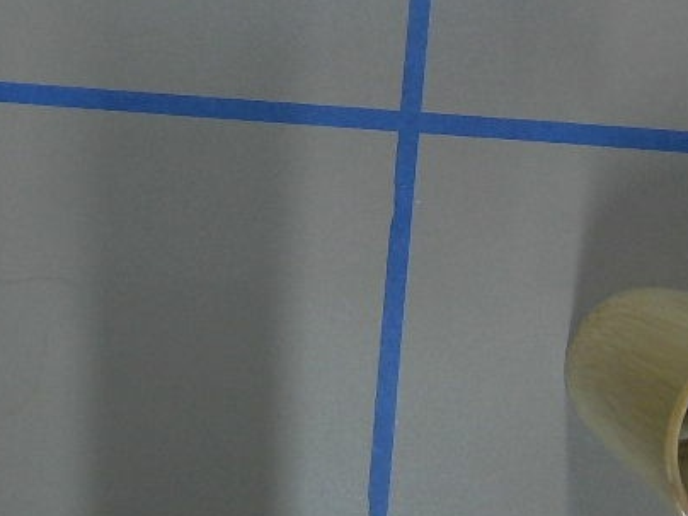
(1) please estimate depth for the spot at pixel (327, 259)
Measure in centimeters. Digits only.
Solution: 37.6
(2) please estimate depth for the spot at pixel (428, 358)
Measure in centimeters. Digits only.
Solution: 37.8
(3) please estimate depth for the spot at pixel (525, 465)
Measure in centimeters. Digits only.
Solution: 37.9
(4) please estimate depth for the spot at pixel (140, 281)
Measure in centimeters. Digits only.
Solution: 38.1
(5) please estimate depth for the spot at pixel (525, 346)
Measure in centimeters. Digits only.
Solution: 37.5
